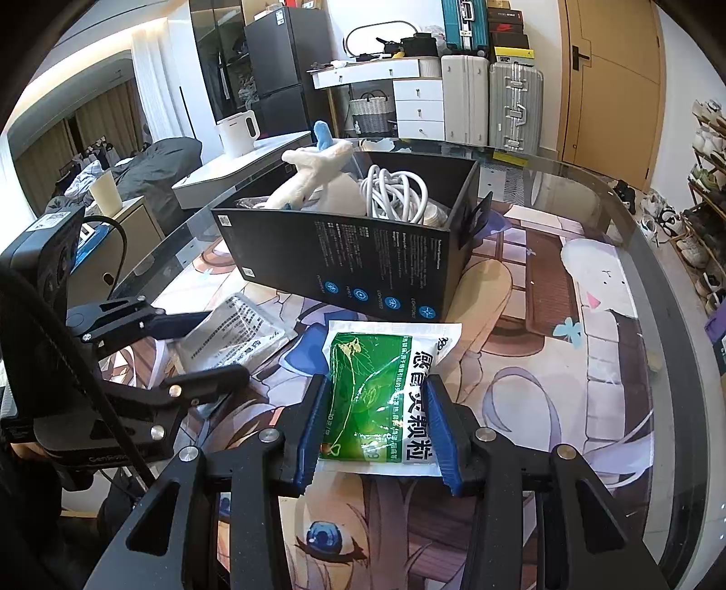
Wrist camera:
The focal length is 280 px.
The spot at 352,239 is at a depth of 5.6 in.
The straight-line distance between the slippery green pouch @ 386,390 and the spot at 153,353 is 8.1 in.
Judging by eye, the slippery green pouch @ 386,390 is 4.5 in from the camera.
